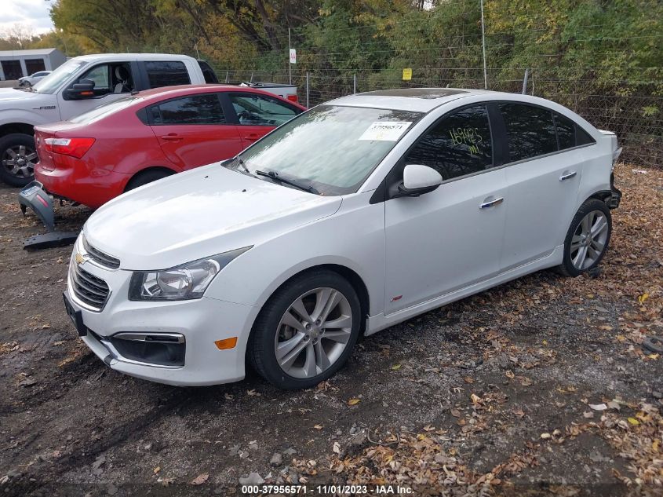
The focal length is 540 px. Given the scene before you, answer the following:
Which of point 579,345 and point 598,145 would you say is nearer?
point 579,345

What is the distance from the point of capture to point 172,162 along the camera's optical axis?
628cm

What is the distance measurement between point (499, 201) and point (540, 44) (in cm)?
893

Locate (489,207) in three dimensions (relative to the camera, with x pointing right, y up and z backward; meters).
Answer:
(1.15, 0.30, -3.91)

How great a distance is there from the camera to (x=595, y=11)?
10.3 meters

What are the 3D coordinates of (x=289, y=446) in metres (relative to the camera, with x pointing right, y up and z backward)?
(-0.22, -1.04, -2.84)

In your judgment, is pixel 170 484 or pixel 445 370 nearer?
pixel 170 484

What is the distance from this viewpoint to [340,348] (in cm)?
341

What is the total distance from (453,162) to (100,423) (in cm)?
280

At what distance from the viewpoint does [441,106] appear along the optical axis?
3.86m

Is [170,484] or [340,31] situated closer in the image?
[170,484]

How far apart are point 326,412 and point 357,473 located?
509mm

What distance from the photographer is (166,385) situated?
11.1 feet

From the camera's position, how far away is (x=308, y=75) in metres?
17.5

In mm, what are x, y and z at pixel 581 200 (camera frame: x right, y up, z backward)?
(2138, 410, -4625)

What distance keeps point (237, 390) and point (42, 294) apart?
8.05 feet

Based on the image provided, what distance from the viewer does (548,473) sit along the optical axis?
2615 millimetres

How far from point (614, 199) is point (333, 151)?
2851 mm

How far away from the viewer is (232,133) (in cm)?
673

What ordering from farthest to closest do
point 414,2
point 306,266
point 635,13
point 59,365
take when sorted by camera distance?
point 414,2 → point 635,13 → point 59,365 → point 306,266

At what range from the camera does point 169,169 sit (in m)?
6.31

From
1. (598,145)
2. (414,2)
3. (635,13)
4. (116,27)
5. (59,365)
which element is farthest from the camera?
(116,27)

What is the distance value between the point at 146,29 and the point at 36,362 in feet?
127
